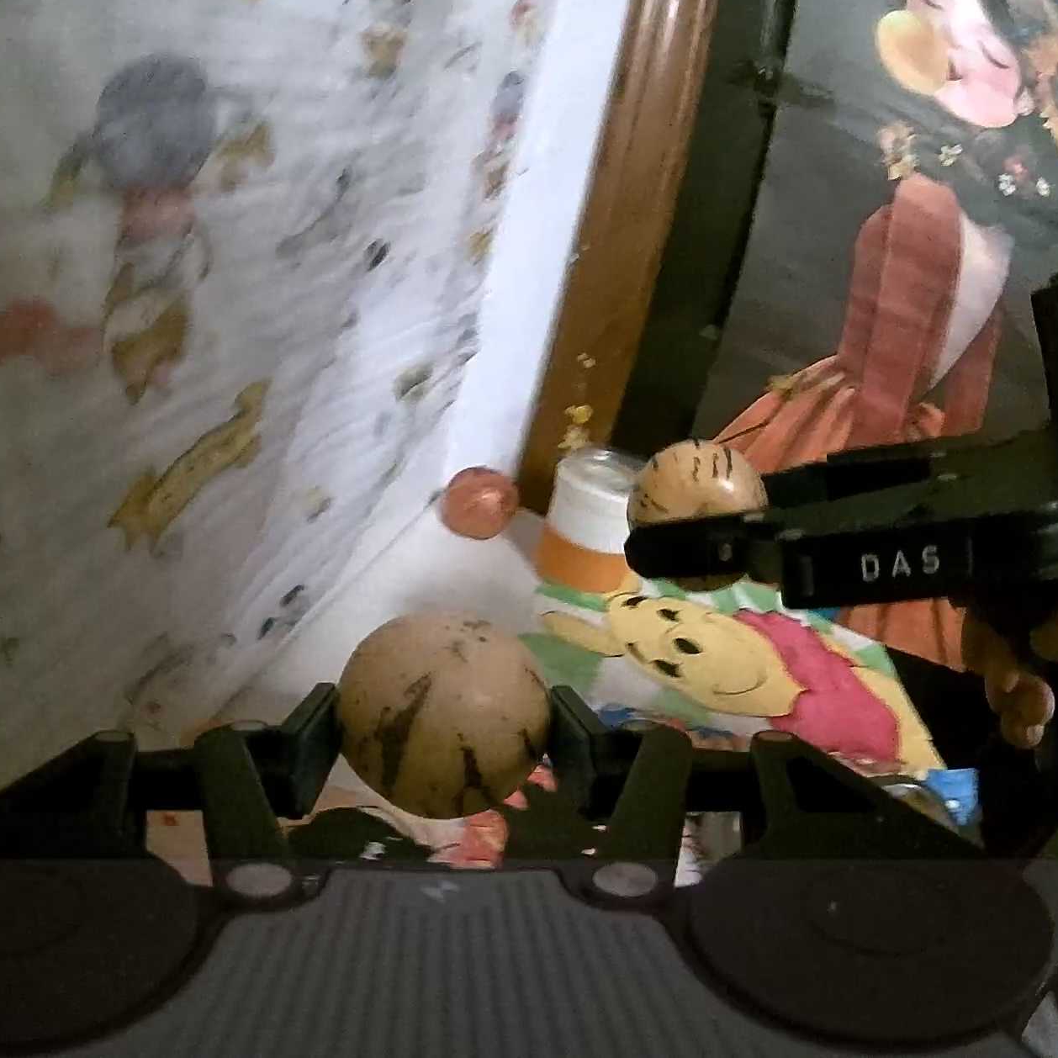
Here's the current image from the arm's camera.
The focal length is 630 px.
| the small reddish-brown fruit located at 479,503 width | 6.1 cm. |
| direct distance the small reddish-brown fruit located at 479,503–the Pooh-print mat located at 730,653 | 24.4 cm. |
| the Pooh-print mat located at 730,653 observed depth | 46.4 cm. |
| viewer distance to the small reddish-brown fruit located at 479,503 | 52.7 cm. |
